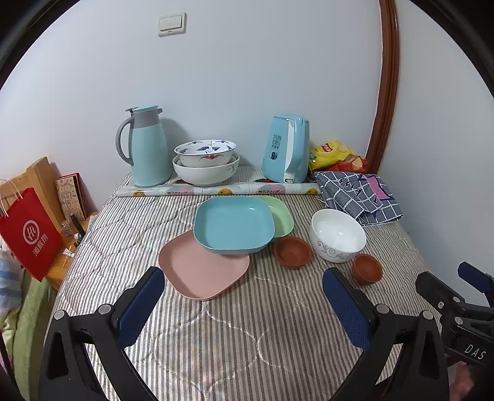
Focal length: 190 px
Suppose the image is mirrored so that its top and bottom trade places. Is the blue kettle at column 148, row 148 then on the left or right side? Left.
To centre the blue kettle in view, should the wrist camera pan left or right? Left.
